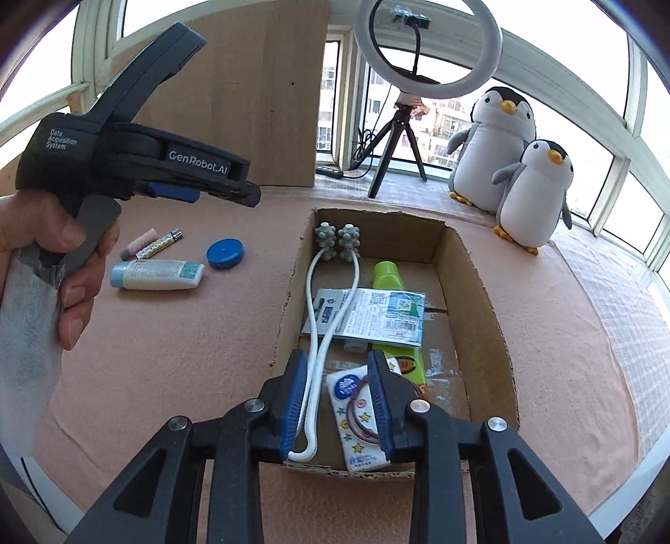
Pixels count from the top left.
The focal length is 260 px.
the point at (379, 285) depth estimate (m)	0.26
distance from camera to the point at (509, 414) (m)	0.14
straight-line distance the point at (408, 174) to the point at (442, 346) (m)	0.47
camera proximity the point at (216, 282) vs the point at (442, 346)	point at (442, 346)
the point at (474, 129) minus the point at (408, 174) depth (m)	-0.16
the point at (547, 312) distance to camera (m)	0.28
